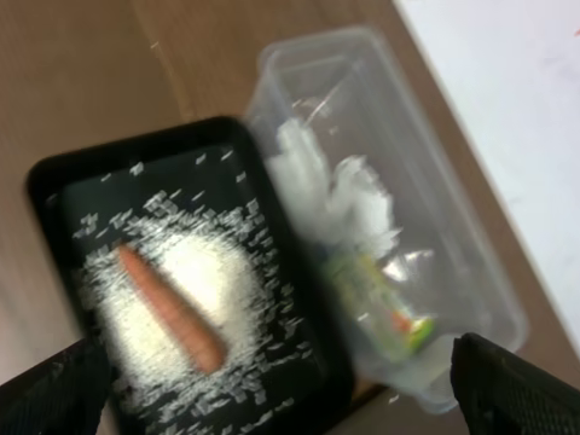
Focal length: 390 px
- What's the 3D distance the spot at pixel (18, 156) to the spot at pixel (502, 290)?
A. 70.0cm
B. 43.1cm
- B
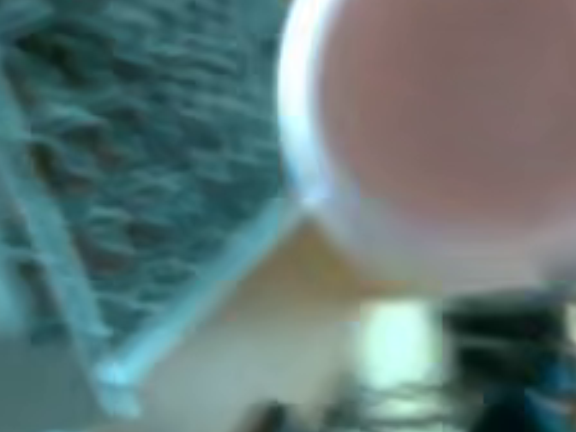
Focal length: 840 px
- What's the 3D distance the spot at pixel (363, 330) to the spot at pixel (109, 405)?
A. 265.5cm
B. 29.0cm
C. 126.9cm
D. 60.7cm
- D
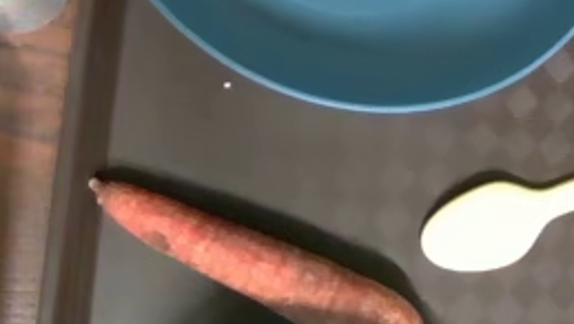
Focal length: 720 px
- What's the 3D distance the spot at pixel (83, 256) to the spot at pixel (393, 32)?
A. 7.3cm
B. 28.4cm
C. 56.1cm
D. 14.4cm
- D
